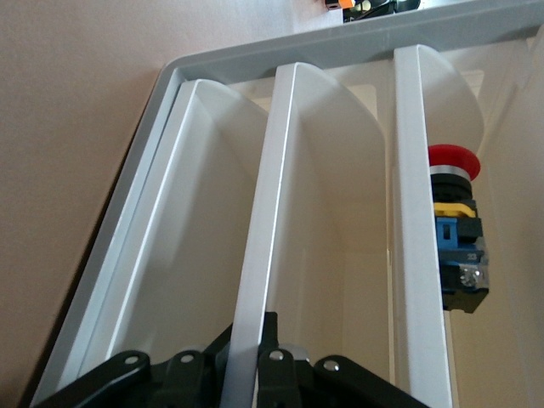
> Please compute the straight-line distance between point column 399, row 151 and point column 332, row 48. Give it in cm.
~8.0 cm
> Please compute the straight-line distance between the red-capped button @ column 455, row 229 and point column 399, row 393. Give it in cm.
~7.8 cm
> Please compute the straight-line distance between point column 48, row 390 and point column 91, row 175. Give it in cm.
~9.6 cm
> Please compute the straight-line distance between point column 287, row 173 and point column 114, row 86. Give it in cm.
~10.6 cm
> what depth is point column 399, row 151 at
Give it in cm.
~14.5 cm
